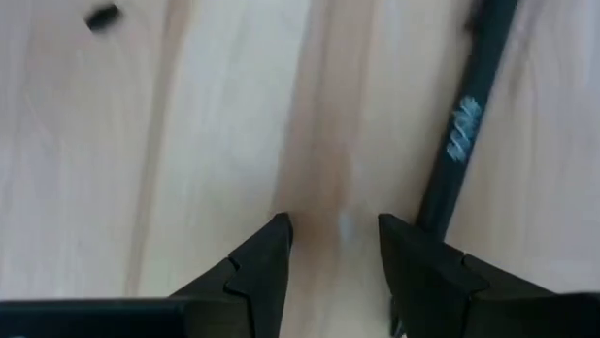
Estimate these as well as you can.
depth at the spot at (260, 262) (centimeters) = 7
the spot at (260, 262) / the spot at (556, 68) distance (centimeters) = 11
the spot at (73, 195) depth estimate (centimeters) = 12
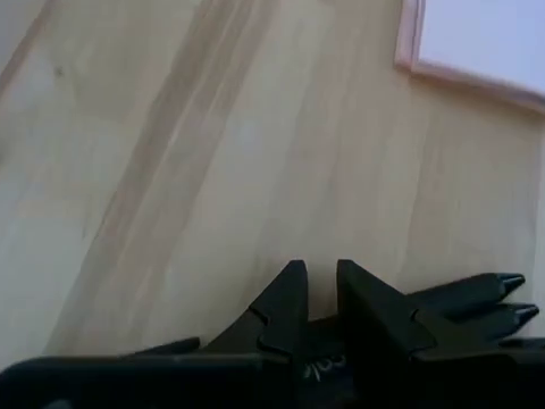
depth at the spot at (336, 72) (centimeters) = 11
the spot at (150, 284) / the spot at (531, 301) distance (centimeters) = 11
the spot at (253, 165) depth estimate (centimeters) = 10
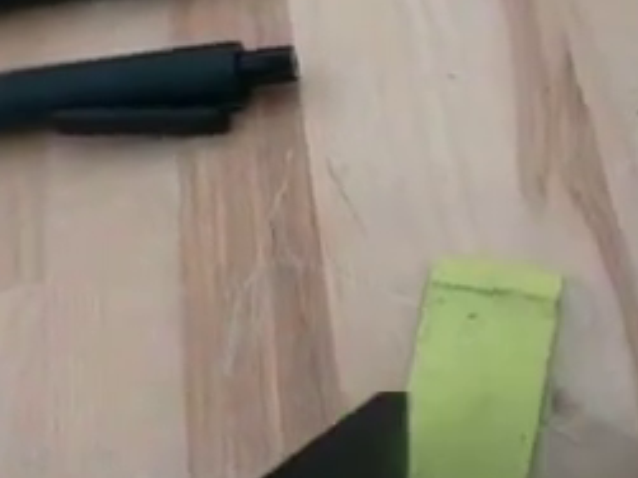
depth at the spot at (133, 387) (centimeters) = 13
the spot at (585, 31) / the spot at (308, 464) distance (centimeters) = 9
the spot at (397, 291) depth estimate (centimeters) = 13
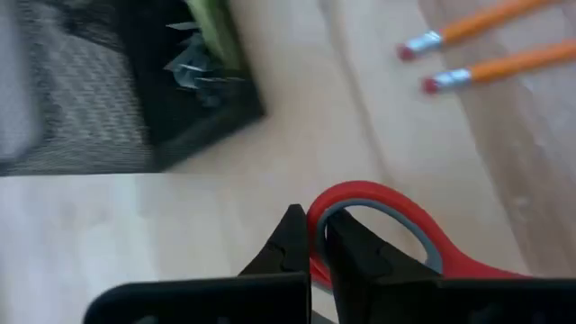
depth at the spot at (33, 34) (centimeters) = 16
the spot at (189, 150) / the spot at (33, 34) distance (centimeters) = 11
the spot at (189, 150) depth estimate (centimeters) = 21
